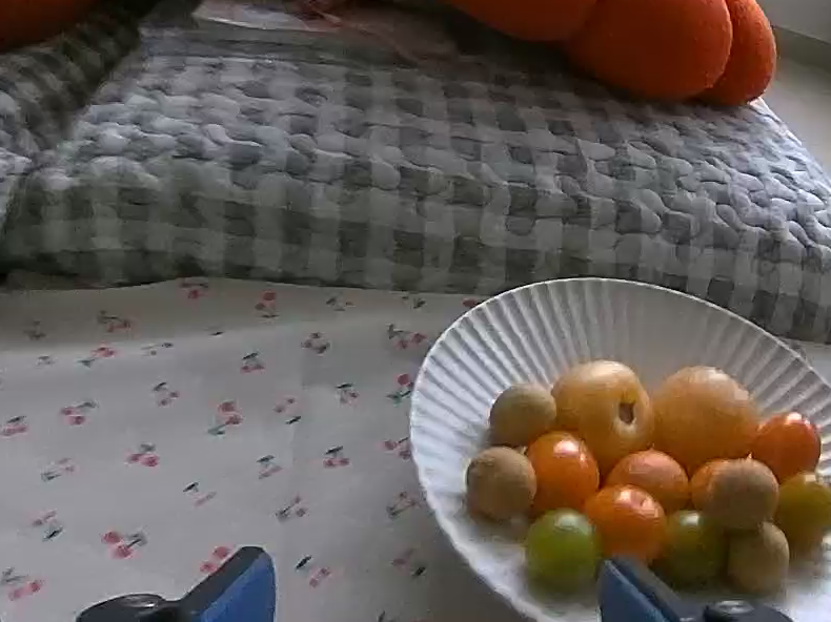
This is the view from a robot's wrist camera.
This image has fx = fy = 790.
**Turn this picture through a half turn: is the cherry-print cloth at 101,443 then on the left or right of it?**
right

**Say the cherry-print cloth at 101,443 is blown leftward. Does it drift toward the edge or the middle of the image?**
the edge

